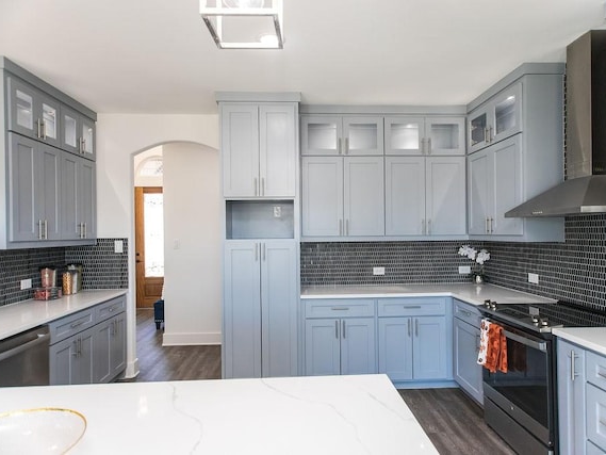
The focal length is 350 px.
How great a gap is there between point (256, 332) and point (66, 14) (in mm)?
2581

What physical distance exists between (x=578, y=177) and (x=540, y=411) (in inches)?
59.2

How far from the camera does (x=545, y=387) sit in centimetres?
206

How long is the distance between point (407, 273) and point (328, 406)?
9.51 feet

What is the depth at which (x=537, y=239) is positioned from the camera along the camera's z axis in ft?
8.86

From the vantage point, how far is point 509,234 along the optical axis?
9.46 ft

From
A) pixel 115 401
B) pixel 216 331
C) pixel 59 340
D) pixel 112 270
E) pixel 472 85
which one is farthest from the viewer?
pixel 216 331

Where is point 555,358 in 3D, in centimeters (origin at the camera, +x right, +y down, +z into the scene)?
(146, 76, 202)

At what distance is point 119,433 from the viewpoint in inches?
39.2

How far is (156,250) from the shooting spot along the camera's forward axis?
6.82 m

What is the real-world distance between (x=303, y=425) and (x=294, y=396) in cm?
19

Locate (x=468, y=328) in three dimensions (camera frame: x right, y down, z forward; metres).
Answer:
(1.42, 0.87, 3.01)

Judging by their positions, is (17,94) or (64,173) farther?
(64,173)

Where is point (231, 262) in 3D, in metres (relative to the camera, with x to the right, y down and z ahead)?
(-0.63, 0.31, 3.17)

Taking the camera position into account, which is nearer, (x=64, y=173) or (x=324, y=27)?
(x=324, y=27)

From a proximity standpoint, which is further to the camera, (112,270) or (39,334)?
(112,270)

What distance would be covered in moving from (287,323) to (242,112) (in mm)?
1928

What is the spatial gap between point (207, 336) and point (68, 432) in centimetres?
403

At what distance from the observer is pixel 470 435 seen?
2558 mm

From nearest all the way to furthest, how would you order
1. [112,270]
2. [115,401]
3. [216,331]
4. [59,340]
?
[115,401], [59,340], [112,270], [216,331]

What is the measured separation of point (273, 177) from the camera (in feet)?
10.5

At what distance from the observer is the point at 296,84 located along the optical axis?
301 cm

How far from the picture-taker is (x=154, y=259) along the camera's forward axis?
6827mm
